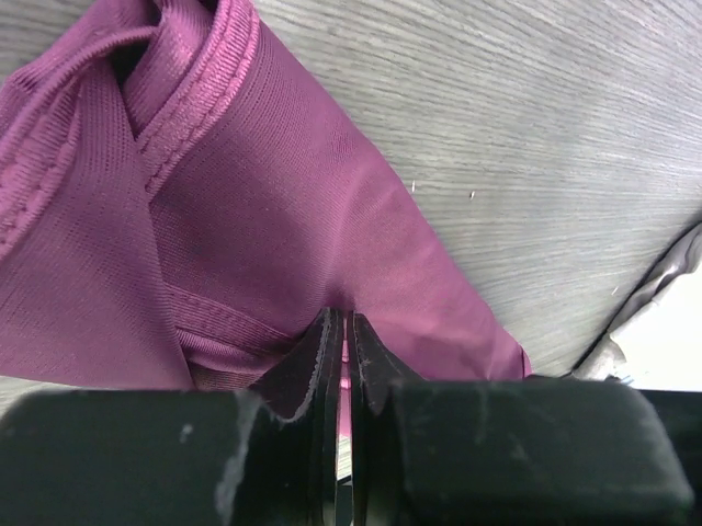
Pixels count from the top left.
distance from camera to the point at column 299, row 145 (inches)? roughly 4.4 in
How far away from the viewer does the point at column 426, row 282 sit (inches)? roughly 6.8 in
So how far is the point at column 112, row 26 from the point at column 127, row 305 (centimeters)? roughly 6.7 cm
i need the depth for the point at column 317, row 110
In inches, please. roughly 4.4 in
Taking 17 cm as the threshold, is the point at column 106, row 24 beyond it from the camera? no
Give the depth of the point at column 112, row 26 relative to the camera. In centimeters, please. roughly 7.8 cm
